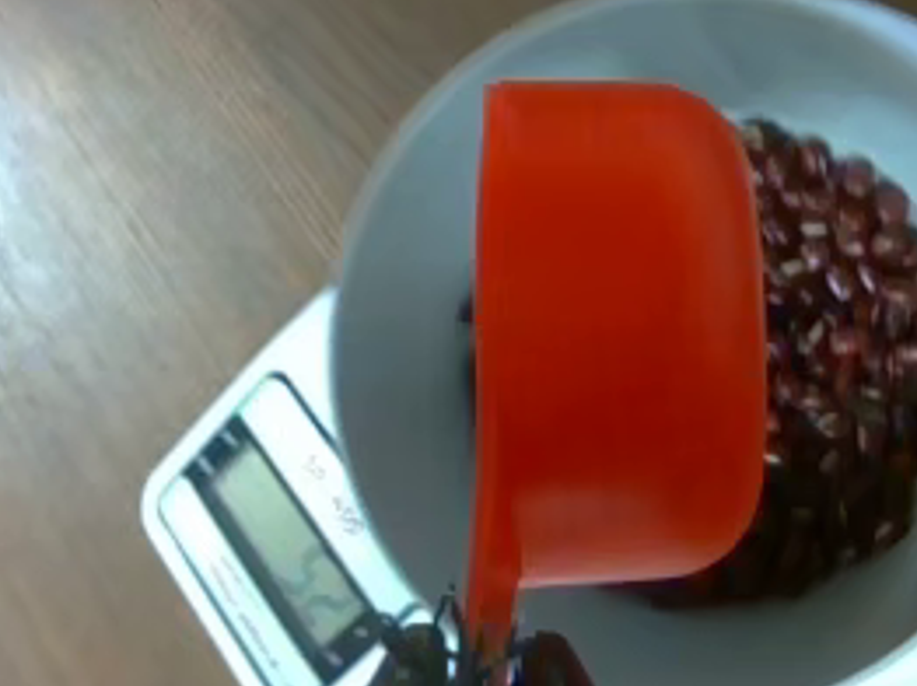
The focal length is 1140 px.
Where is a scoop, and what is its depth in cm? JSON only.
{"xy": [617, 285], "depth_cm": 11.9}
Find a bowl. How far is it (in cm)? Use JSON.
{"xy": [803, 57], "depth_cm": 19.6}
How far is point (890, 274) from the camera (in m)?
0.207
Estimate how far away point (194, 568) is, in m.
0.291
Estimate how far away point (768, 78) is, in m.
0.203
